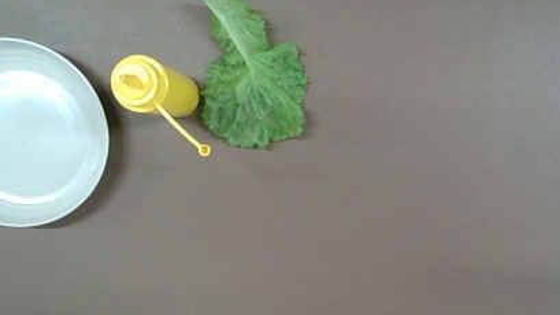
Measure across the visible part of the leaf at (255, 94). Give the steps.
Actual size: about 14.4 cm
Edges: (252, 9), (257, 146)
Size in pixels = sqrt((257 - 252)^2 + (146 - 9)^2) = 137 px
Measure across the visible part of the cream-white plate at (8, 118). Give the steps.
Actual size: about 19.8 cm
Edges: (11, 39), (11, 226)
Size in pixels = 226 - 39 = 187 px
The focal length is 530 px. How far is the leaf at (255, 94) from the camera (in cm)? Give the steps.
Depth = focal length * actual size / size in pixels = 530 * 14.4 / 137 = 55.7 cm
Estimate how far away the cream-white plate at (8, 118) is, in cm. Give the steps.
Depth = focal length * actual size / size in pixels = 530 * 19.8 / 187 = 56.1 cm
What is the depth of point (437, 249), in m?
0.63
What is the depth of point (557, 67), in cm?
60.2
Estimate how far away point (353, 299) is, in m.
0.63
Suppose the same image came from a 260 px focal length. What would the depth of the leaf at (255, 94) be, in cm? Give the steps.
Depth = focal length * actual size / size in pixels = 260 * 14.4 / 137 = 27.3 cm
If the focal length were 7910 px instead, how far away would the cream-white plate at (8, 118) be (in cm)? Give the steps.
Depth = focal length * actual size / size in pixels = 7910 * 19.8 / 187 = 837.5 cm
